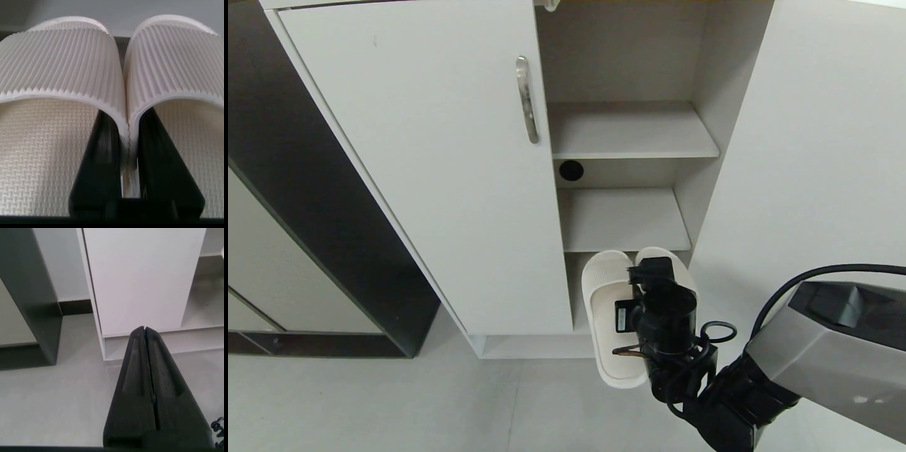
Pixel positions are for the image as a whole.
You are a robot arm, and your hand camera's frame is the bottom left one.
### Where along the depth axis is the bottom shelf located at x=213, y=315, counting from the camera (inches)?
24.6 in.

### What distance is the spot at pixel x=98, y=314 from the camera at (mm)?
It's roughly 543 mm from the lens.

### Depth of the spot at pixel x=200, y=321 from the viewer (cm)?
The depth is 61.4 cm.

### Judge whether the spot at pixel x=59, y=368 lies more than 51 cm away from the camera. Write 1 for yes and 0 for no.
1

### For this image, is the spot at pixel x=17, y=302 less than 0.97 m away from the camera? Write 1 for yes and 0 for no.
1

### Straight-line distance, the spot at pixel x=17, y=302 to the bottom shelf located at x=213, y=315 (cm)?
Just about 56.0 cm.

